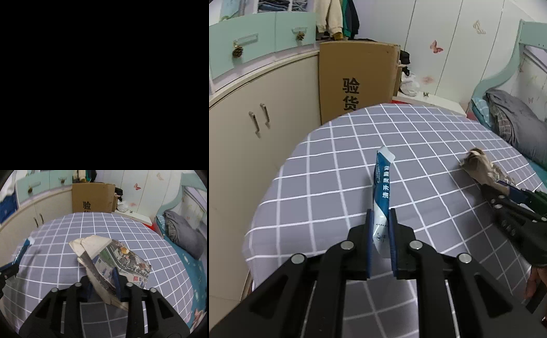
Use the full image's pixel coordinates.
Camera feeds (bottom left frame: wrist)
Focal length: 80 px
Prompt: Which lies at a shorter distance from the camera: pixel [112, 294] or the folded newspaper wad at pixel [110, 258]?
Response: pixel [112, 294]

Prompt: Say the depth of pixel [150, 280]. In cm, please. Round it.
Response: 13 cm

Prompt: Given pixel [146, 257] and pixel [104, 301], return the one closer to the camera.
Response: pixel [104, 301]

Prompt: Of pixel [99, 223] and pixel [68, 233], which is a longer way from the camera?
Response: pixel [99, 223]

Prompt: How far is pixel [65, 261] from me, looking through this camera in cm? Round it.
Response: 14 cm

